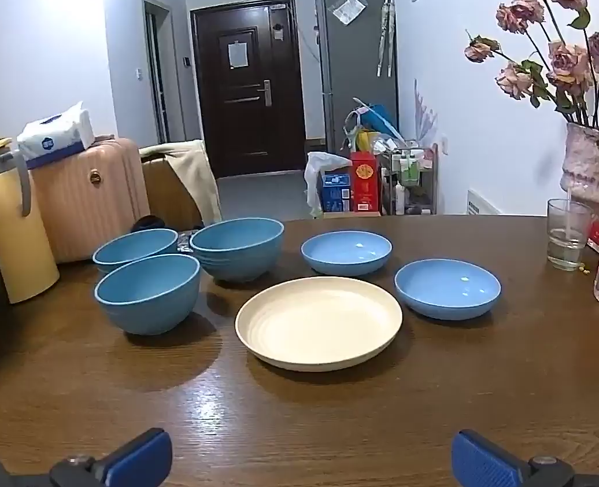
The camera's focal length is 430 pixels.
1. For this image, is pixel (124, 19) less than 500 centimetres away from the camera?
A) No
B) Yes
B
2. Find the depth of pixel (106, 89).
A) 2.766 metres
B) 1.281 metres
A
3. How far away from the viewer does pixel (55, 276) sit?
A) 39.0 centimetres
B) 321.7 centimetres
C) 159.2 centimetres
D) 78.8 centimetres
D
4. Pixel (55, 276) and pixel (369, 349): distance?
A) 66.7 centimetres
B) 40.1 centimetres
A
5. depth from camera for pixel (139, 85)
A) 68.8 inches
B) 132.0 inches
B
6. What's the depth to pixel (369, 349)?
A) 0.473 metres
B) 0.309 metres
A
